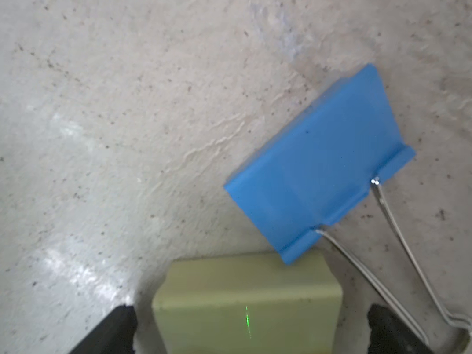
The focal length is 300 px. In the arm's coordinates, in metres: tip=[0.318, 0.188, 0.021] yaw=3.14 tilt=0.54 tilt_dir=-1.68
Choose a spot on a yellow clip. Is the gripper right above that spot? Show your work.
Yellow clip: pixel (223, 293)
Where the gripper would land: (253, 326)
Error right in the image ≈ -0.009 m
Error up in the image ≈ 0.014 m
Image right, in the arm's axes = (cos(yaw), sin(yaw)) = (cos(3.14), sin(3.14)) = (-1.000, 0.002)
Image up, in the arm's axes = (-sin(yaw), cos(yaw)) = (-0.002, -1.000)
Move = error right × image right + error up × image up = -0.009 × (-1.000, 0.002) + 0.014 × (-0.002, -1.000) = (0.009, -0.014) m
New position = tip + move = (0.318, 0.188) + (0.009, -0.014) = (0.327, 0.174) m
Length of the move = √(0.009² + (-0.014)²) = 0.017 m
Lined up (within 0.02 m)? 0.017 < 0.02, so yes
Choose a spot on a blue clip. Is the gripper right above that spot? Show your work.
Blue clip: pixel (320, 166)
Where the gripper would land: (253, 326)
Error right in the image ≈ 0.019 m
Error up in the image ≈ 0.047 m
Image right, in the arm's axes = (cos(yaw), sin(yaw)) = (cos(3.14), sin(3.14)) = (-1.000, 0.002)
Image up, in the arm's axes = (-sin(yaw), cos(yaw)) = (-0.002, -1.000)
Move = error right × image right + error up × image up = 0.019 × (-1.000, 0.002) + 0.047 × (-0.002, -1.000) = (-0.019, -0.047) m
New position = tip + move = (0.318, 0.188) + (-0.019, -0.047) = (0.299, 0.141) m
Length of the move = √((-0.019)² + (-0.047)²) = 0.051 m
Lined up (within 0.02 m)? 0.051 ≥ 0.02, so no
